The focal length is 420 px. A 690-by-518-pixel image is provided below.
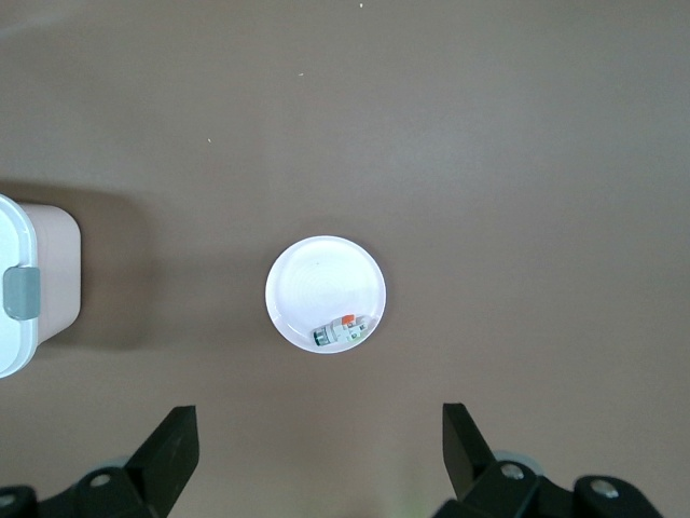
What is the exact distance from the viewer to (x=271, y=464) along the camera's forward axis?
70.2 cm

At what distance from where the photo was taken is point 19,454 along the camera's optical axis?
704mm

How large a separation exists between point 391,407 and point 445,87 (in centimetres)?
50.5

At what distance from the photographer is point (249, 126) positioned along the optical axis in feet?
2.03

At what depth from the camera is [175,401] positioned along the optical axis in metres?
0.69

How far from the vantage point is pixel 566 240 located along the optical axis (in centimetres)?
64.0

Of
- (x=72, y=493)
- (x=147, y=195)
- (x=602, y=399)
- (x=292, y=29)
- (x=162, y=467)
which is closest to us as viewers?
(x=72, y=493)

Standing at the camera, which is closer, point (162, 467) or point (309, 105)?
point (162, 467)

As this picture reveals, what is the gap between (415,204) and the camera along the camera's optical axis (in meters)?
0.64

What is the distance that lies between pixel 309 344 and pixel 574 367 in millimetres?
428

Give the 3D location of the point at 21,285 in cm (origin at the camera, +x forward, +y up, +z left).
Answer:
(49.6, -3.0, 39.2)

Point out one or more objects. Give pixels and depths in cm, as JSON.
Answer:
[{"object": "box", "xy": [33, 243], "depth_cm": 50.4}]

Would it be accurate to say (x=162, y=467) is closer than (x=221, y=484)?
Yes

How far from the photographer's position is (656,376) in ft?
2.20

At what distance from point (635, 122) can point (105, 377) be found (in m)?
0.92

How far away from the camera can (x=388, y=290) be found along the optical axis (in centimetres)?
65.5

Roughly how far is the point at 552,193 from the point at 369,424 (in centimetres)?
46.7

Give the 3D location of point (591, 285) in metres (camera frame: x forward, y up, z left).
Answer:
(0.650, -0.039, -0.383)
